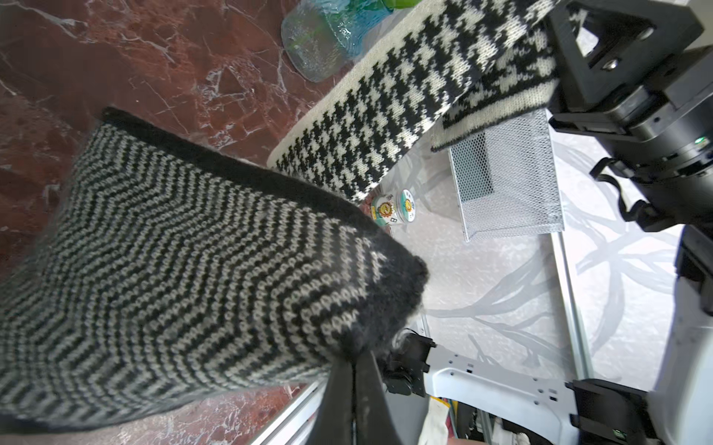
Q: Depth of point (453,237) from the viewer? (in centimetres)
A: 70.0 centimetres from the camera.
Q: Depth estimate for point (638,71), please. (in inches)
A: About 6.5 inches from the camera.
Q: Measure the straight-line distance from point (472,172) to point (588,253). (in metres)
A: I get 0.293 metres.
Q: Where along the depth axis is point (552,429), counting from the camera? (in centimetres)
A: It's about 32.4 centimetres away.
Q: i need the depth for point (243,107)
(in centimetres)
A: Roughly 39.7 centimetres.
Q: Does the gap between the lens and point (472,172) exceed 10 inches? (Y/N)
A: Y.
